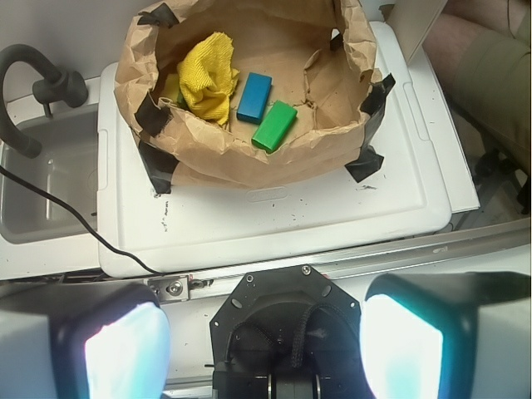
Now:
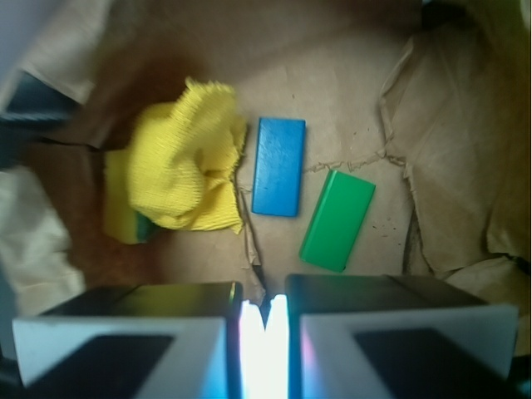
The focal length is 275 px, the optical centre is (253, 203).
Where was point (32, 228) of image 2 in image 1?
[147, 54]
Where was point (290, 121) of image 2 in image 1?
[263, 76]
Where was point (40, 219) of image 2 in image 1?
[150, 53]
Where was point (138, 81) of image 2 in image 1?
[192, 41]
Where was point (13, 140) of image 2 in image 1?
[154, 21]
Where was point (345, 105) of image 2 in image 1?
[289, 78]
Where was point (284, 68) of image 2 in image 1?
[263, 58]
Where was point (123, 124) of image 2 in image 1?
[175, 63]
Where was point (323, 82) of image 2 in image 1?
[281, 67]
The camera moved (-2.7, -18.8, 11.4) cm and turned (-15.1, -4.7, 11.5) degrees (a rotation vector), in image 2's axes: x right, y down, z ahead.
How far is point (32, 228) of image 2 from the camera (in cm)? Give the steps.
In image 1: (147, 54)
Lens distortion: too large to triangulate
Depth ≈ 9.9 cm
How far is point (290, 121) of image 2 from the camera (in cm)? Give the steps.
In image 1: (263, 76)
Lens distortion: small
With the camera's turn undone = (263, 76) rotated by (15.1, 4.7, -11.5) degrees = (251, -29)
Parallax in y = -29 - 121 = -150 px
Pixels from centre = -29 - 203 = -232 px
Depth = (focal length * move down - pixels from centre * move ahead) / parallax = (275 * (-18.8) - (-232) * 11.4) / (-150) = (-5170 - (-2644.8)) / (-150) = -2525.2 / (-150) = 16.8 cm
